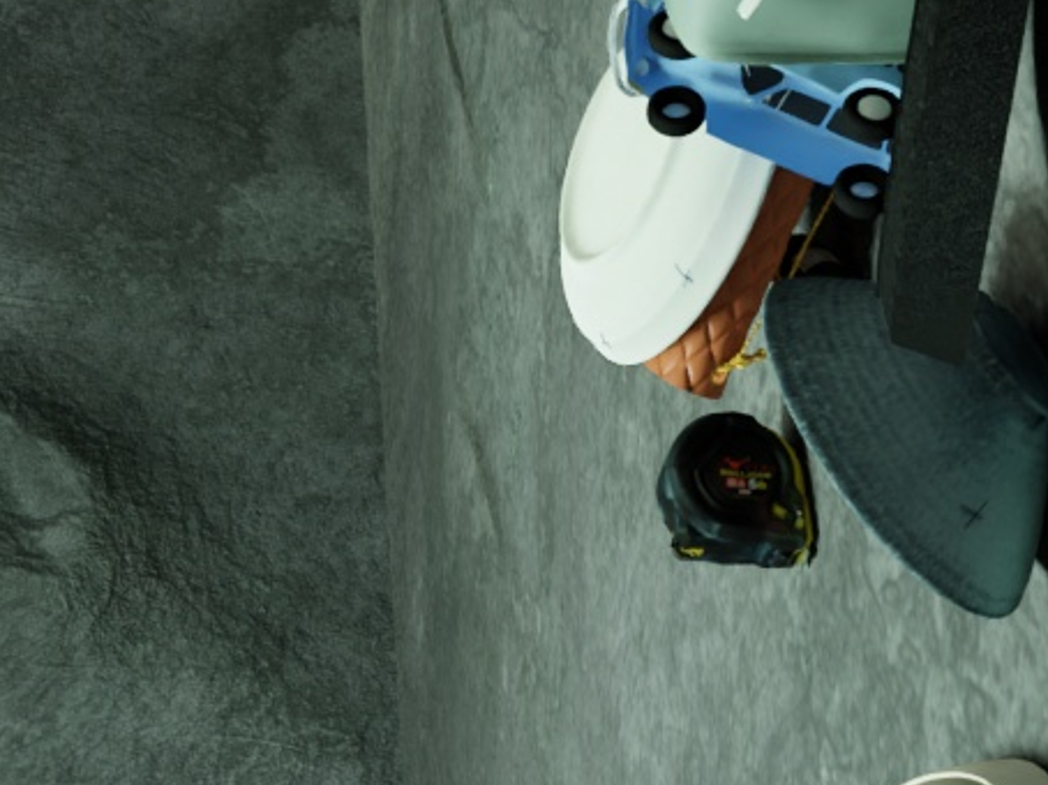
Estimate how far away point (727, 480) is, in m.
0.989
